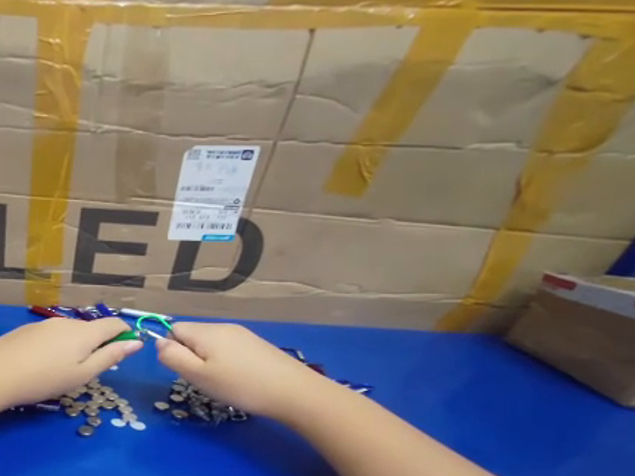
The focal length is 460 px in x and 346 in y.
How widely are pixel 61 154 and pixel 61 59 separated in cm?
10.7

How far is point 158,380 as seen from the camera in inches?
14.76

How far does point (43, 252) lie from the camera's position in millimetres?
508

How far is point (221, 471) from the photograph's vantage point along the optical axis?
0.993 ft

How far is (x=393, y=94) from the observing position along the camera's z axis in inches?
23.62

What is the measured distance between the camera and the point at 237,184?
0.578m

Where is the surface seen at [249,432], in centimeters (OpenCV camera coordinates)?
(-3.1, 18.7, 35.5)

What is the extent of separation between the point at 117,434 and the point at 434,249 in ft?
1.666

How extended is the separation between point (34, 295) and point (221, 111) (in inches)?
12.85

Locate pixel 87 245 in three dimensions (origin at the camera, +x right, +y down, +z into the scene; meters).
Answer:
(-0.235, -0.008, 0.530)

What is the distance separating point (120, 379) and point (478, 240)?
19.44 inches

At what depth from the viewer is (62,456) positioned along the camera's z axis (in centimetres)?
24.2

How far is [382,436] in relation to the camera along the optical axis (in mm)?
288

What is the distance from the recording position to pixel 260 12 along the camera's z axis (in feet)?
1.762

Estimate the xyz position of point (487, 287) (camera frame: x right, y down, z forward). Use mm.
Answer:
(187, 89, 767)

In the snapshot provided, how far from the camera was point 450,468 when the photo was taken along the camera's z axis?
282mm

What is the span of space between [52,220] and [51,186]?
4.9cm
